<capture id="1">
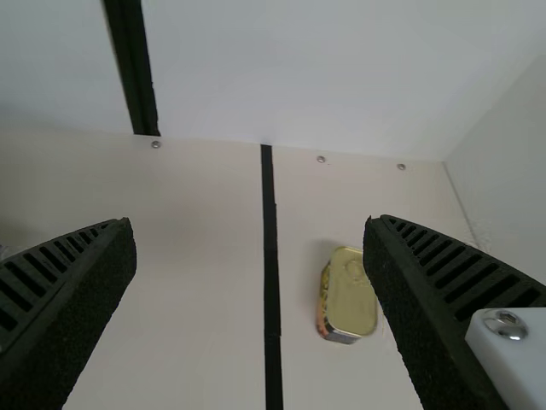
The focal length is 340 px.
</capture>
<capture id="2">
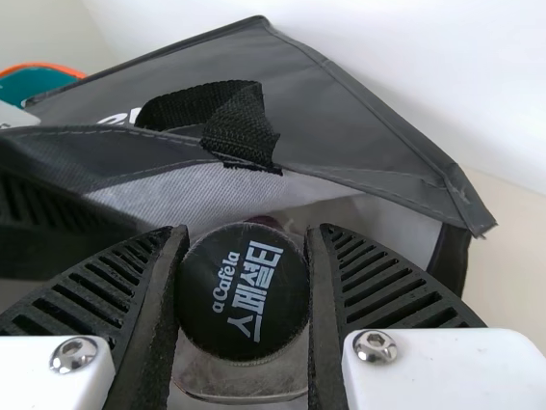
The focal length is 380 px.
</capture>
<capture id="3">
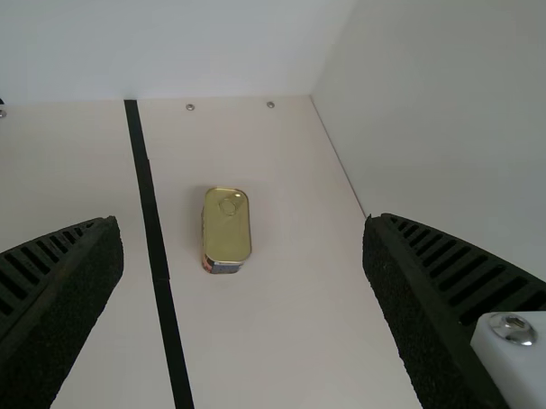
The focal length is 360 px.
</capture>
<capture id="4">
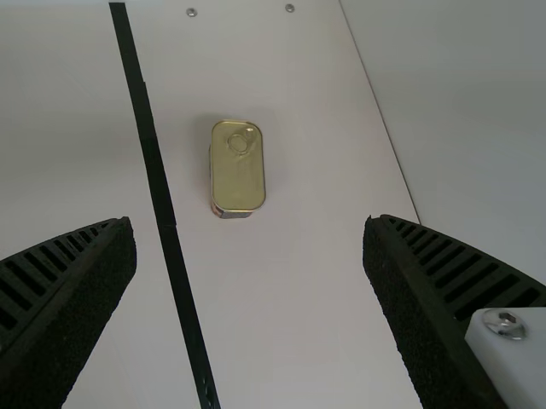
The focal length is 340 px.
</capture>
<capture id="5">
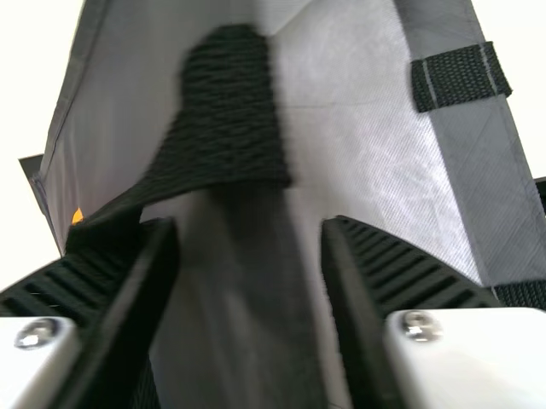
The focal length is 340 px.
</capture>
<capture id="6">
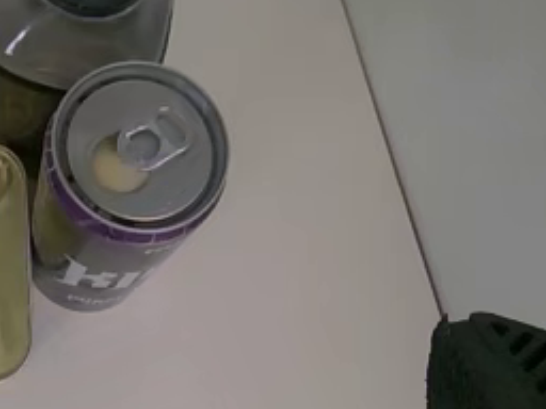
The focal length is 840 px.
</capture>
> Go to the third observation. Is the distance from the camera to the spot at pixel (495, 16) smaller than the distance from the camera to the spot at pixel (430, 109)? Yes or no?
yes
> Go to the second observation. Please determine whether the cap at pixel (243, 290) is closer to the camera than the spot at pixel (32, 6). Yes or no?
yes
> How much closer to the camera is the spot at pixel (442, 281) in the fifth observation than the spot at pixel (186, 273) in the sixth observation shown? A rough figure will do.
32 centimetres
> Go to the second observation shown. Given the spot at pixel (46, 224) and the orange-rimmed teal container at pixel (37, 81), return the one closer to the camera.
the spot at pixel (46, 224)
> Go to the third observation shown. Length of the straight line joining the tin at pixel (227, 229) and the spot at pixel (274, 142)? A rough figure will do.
21 centimetres
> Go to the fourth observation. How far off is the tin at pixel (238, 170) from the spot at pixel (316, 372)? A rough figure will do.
23 centimetres
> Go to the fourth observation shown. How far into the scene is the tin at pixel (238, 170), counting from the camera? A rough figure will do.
35 centimetres
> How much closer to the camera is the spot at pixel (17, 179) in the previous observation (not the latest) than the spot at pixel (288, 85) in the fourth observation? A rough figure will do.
7 centimetres
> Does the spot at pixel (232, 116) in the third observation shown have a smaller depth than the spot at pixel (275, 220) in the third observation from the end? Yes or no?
no
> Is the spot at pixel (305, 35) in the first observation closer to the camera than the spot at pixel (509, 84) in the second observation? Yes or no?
no
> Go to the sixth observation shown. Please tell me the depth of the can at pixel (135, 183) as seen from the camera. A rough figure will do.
25 centimetres
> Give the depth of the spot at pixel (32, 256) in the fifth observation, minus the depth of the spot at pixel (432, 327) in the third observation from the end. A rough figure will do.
30 centimetres
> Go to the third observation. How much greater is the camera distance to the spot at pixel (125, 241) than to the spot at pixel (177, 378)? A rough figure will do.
6 centimetres
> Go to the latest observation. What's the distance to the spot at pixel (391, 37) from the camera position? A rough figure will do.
44 centimetres
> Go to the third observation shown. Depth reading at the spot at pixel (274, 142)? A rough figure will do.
58 centimetres
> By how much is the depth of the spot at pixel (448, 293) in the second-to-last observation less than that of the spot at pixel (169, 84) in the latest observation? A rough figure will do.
19 centimetres
